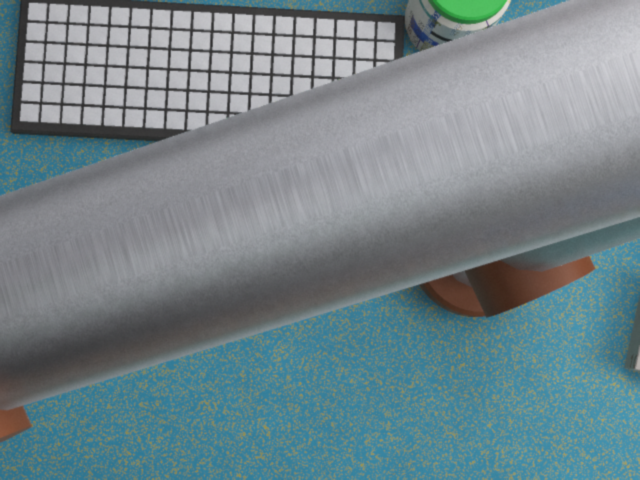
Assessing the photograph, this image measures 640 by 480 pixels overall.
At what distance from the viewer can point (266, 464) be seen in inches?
35.17

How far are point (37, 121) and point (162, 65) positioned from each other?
0.409 feet

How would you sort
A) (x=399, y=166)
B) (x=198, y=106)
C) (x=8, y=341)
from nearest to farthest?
1. (x=399, y=166)
2. (x=8, y=341)
3. (x=198, y=106)

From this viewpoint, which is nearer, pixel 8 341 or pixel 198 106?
pixel 8 341

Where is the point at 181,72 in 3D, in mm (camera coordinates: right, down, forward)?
(-128, -154, 910)

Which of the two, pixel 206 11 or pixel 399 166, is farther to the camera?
pixel 206 11

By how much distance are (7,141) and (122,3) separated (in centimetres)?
16.7

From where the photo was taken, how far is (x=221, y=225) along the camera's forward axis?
288 millimetres

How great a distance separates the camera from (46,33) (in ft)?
2.993

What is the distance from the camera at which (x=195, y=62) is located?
2.989ft

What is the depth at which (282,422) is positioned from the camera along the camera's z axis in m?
0.898

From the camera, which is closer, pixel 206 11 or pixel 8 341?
pixel 8 341

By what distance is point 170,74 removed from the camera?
2.983 ft

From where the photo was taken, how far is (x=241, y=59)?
2.995 feet

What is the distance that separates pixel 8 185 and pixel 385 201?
70.2cm

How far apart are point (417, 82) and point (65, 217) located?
0.371 ft

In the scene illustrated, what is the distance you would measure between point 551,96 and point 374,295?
0.273ft

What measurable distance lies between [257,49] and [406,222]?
2.163ft

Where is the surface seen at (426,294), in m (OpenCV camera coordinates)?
(0.098, 0.050, 0.908)

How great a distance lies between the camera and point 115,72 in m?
0.908

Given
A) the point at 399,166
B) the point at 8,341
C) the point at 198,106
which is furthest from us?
the point at 198,106

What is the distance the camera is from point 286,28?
3.009ft

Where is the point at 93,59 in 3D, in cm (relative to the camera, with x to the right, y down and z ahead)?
(-20.8, -16.6, 90.8)
